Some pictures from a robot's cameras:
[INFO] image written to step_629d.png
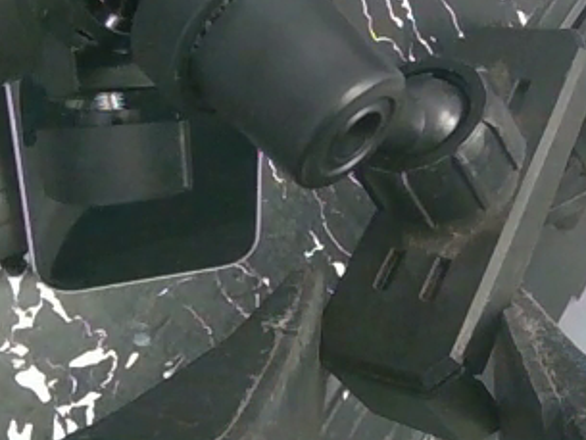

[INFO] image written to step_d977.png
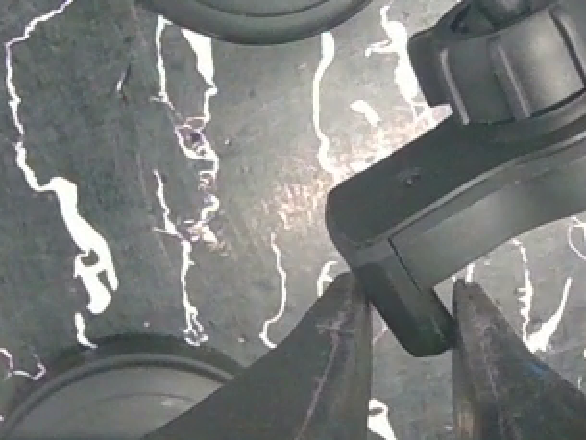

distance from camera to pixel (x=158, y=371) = 31.4cm.
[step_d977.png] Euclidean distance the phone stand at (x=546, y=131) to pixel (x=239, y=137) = 20.0cm.
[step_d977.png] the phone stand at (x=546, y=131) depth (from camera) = 11.3cm.
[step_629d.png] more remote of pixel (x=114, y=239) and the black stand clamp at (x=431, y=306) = Pixel (x=114, y=239).
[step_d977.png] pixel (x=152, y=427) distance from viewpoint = 31.3cm.
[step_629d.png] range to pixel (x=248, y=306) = 35.4cm.
